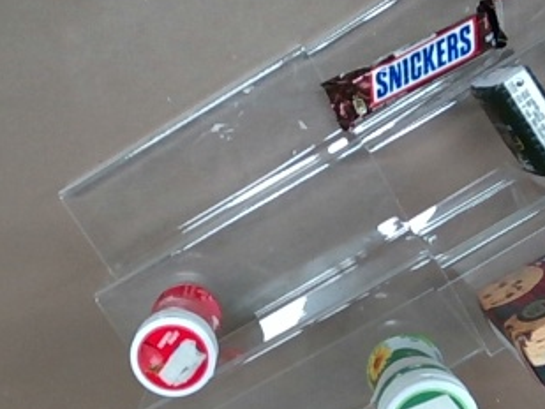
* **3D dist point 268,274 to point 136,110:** 17cm.
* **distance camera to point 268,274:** 58cm.
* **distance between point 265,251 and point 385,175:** 11cm.
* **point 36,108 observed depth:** 56cm.
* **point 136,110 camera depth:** 56cm.
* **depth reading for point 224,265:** 57cm.
